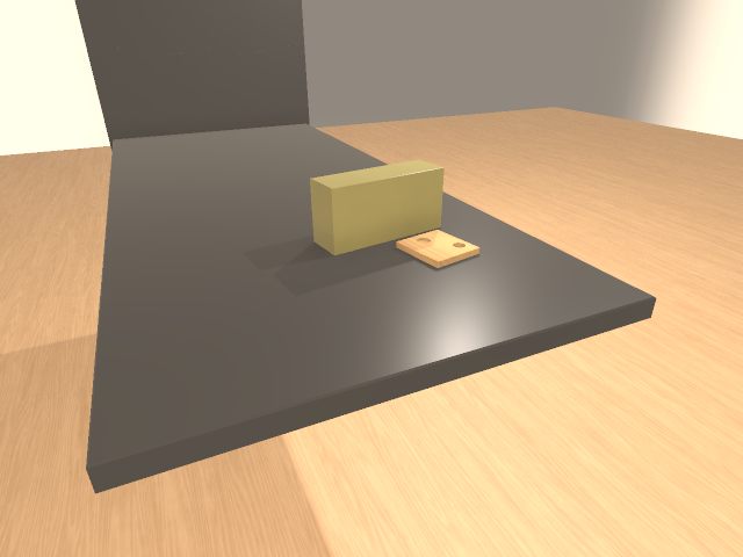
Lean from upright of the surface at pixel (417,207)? about 0 degrees
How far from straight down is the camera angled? about 63 degrees
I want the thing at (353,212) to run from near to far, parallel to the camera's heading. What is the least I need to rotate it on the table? about 57 degrees
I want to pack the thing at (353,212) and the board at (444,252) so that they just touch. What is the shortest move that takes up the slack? about 2.1 cm
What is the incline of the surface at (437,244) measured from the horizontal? about 0 degrees
